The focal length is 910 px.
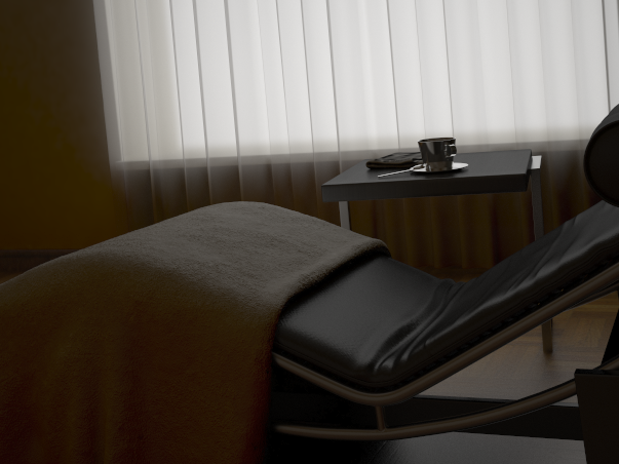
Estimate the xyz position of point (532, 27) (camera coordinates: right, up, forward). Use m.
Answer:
(0.77, 0.70, 3.04)

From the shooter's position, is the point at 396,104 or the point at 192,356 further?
the point at 396,104

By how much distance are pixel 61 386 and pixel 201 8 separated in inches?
84.6

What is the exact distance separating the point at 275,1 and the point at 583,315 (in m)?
1.63

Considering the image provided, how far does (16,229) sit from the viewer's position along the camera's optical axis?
166 inches

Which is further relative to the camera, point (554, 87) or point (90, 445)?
point (554, 87)

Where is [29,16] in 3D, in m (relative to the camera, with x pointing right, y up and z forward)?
(-1.22, 0.94, 3.96)

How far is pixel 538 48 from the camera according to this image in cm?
304

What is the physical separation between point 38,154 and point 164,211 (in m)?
0.76

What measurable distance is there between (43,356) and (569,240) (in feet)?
3.16

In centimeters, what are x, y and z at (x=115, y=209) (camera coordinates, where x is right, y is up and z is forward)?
(-81, 10, 388)

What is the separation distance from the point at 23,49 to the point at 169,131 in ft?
2.84

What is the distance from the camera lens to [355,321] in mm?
1645

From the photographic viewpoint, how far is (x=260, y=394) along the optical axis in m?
1.53

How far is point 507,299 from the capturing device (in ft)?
4.52

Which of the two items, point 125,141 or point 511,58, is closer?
point 511,58

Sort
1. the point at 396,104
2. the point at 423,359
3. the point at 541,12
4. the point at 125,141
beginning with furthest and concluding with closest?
the point at 125,141, the point at 396,104, the point at 541,12, the point at 423,359

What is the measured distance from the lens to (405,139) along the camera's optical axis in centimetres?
327

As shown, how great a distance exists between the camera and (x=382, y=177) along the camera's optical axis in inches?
89.4

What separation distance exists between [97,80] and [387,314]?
8.35 ft

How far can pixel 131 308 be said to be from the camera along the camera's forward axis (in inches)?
63.5

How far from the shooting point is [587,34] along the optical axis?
9.69 ft

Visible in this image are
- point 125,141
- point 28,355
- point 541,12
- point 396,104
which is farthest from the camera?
point 125,141
